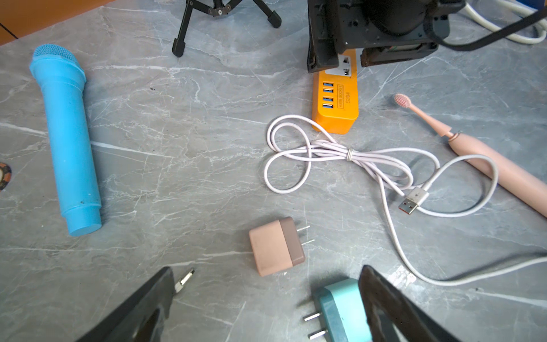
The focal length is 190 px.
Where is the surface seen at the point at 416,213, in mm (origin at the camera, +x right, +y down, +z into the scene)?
(170, 49, 219)

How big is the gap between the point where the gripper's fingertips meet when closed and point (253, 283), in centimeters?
11.5

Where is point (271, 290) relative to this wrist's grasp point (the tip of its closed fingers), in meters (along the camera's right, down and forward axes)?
(0.004, 0.065, 0.096)

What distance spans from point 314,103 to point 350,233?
0.153 m

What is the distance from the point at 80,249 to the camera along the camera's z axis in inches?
7.91

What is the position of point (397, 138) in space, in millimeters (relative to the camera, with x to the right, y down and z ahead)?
(170, -35, 250)

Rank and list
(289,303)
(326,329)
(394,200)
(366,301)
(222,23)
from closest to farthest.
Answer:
(366,301), (326,329), (289,303), (394,200), (222,23)

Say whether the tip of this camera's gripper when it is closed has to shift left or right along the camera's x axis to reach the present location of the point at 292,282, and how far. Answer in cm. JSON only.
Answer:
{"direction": "right", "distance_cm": 2.5}

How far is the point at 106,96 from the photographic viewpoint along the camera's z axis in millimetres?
268

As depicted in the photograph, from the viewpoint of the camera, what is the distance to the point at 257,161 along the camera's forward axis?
0.778 ft

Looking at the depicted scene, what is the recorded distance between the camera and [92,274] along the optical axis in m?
0.193

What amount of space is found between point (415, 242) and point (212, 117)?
277mm

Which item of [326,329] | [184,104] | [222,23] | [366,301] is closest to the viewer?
[366,301]

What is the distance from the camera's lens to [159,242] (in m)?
0.204

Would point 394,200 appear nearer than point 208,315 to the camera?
No

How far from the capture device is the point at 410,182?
0.221 m

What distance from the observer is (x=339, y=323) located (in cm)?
16.3

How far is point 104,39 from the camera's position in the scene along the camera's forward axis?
1.003 feet

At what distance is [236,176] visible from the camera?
9.07 inches

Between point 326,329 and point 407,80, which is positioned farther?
point 407,80

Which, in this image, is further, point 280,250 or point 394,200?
point 394,200

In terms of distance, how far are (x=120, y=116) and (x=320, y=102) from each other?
261 millimetres

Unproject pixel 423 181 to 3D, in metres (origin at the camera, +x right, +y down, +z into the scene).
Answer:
(0.189, 0.016, 0.232)

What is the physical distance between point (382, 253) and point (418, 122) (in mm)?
174

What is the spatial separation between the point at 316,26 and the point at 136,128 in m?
0.241

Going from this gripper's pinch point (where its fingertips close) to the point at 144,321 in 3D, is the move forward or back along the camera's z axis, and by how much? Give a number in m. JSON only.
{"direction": "back", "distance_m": 0.023}

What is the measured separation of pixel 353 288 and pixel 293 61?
284 mm
